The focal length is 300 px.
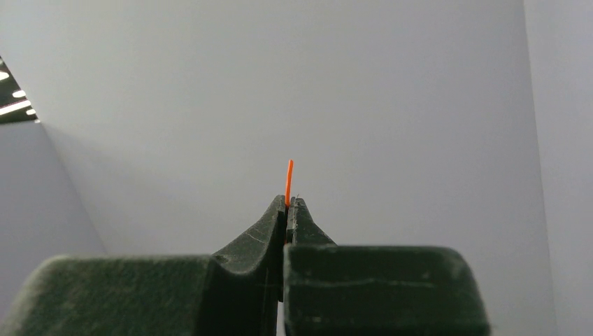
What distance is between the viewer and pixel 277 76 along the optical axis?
0.66 m

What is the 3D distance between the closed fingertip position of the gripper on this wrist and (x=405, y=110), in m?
0.54

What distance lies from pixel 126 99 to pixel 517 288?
40.99 inches

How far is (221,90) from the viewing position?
2.274ft

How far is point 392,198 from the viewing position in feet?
2.25

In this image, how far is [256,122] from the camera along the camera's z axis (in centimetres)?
69.8

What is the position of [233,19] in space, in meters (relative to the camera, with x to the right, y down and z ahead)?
(-0.144, -0.310, 0.639)

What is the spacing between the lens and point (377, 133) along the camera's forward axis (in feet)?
2.13

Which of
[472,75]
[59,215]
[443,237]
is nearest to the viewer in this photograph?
[472,75]

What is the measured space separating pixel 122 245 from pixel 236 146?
20.18 inches

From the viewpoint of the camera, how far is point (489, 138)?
60.5 cm

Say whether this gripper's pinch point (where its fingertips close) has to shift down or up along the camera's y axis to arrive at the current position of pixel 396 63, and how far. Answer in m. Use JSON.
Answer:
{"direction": "up", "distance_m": 0.223}

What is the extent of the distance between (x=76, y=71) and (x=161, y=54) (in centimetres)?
25.6

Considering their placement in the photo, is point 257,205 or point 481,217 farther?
point 257,205

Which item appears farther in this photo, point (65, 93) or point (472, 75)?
point (65, 93)

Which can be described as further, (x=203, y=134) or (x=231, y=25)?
(x=203, y=134)

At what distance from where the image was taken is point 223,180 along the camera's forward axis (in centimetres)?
76.4

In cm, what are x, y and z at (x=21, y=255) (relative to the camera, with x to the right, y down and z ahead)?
(-69.1, 21.8, 73.9)

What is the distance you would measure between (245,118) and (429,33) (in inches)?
16.42

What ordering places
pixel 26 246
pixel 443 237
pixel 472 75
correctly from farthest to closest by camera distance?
pixel 26 246, pixel 443 237, pixel 472 75

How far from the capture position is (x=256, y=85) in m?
0.67

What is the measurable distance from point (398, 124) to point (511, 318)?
54.5 centimetres

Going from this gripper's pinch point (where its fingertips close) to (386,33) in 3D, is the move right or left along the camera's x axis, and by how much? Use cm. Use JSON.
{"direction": "right", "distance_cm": 17.0}

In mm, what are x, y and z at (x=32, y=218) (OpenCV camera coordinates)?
(-698, 133, 778)

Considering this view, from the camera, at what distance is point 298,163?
70.7cm

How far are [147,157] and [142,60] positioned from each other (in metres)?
0.24

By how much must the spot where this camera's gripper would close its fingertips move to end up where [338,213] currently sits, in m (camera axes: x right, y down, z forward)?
(0.092, 0.092, 0.576)
